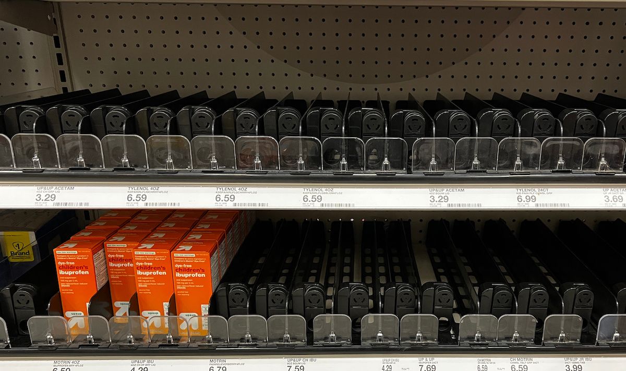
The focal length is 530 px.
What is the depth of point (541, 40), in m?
0.893
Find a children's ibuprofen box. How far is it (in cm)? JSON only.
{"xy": [195, 279], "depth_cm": 72.7}
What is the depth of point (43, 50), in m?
0.910
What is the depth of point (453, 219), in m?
1.018
